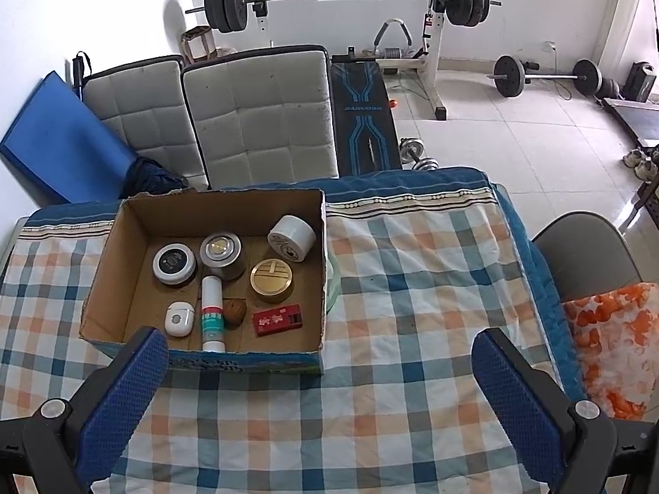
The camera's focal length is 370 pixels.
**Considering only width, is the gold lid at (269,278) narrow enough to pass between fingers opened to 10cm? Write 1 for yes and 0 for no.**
1

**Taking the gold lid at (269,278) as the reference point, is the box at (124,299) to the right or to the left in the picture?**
Left.

